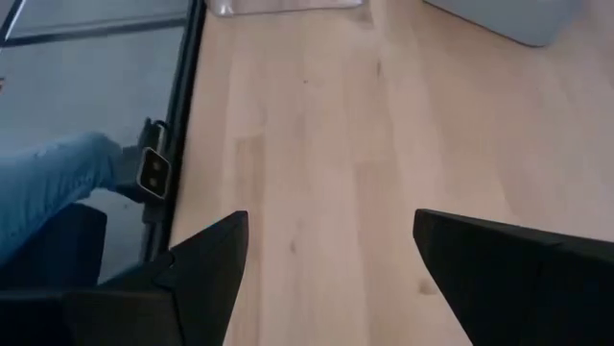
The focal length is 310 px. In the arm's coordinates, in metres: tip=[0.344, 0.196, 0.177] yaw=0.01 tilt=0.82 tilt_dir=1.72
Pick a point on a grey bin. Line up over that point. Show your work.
Grey bin: at (530, 20)
Going straight down, the gripper lands at: (348, 285)
Error right in the image ≈ 0.214 m
Error up in the image ≈ 0.269 m
Image right, in the arm's axes = (cos(yaw), sin(yaw)) = (cos(0.01), sin(0.01)) = (1.000, 0.010)
Image up, in the arm's axes = (-sin(yaw), cos(yaw)) = (-0.010, 1.000)
Move = error right · image right + error up · image up = 0.214 · (1.000, 0.010) + 0.269 · (-0.010, 1.000) = (0.211, 0.271) m
Target = tip + move = (0.344, 0.196) + (0.211, 0.271) = (0.555, 0.467) m
Distance to move = √(0.211² + 0.271²) = 0.343 m
Already lined up (within 0.02 m)? 0.343 ≥ 0.02, so no
